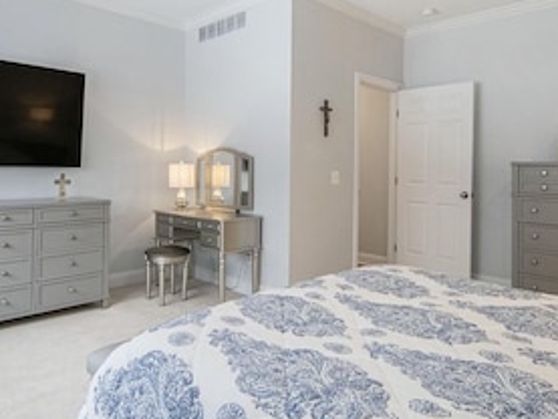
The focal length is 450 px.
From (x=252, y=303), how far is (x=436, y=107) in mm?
3752

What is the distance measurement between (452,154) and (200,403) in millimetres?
4222

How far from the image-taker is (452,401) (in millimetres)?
1133

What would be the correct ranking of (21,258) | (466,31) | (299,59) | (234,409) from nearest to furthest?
(234,409)
(21,258)
(299,59)
(466,31)

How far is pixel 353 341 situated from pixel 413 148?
152 inches

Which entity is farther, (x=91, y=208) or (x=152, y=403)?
(x=91, y=208)

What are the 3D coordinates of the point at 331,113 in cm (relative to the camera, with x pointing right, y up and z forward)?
(46, 94, 420)

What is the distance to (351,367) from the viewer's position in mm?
1277

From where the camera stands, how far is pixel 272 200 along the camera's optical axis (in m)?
4.04

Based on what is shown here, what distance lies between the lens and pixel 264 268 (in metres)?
4.14

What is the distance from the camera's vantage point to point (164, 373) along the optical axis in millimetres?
1258

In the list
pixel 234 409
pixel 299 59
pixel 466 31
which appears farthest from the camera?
pixel 466 31

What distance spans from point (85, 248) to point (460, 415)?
3.20 m

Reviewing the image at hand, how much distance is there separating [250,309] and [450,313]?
0.76 metres

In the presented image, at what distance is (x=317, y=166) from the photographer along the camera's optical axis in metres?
4.13

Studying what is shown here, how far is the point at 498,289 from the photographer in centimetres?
218

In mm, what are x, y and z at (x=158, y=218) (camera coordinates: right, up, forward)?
(-1234, -58, 4350)

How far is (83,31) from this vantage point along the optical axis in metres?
3.86

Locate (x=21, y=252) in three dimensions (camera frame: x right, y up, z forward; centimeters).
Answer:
(-194, -30, 320)

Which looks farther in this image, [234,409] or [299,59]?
[299,59]

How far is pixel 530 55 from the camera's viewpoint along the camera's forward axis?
4.35 m

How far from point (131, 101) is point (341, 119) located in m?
2.09
